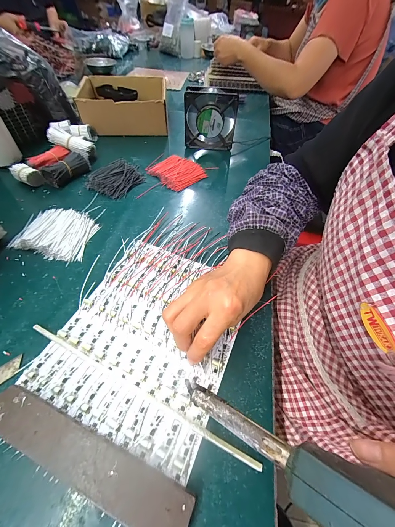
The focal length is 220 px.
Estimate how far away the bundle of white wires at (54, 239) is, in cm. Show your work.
Endpoints: (8, 247), (100, 227)
Actual size ~ 15.7 cm
Size in pixels = sqrt((100 - 8)**2 + (247 - 227)**2) = 94 px
Distance = focal length * actual size / size in pixels = 220 * 15.7 / 94 = 36.7 cm
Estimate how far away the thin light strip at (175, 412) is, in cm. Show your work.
Endpoints: (34, 324), (262, 468)
Actual size ~ 28.2 cm
Size in pixels = sqrt((262 - 34)**2 + (468 - 324)**2) = 270 px
Distance = focal length * actual size / size in pixels = 220 * 28.2 / 270 = 23.0 cm
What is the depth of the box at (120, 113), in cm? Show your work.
Endpoints: (75, 104), (166, 104)
Actual size ~ 25.1 cm
Size in pixels = 166 - 75 = 91 px
Distance = focal length * actual size / size in pixels = 220 * 25.1 / 91 = 60.7 cm
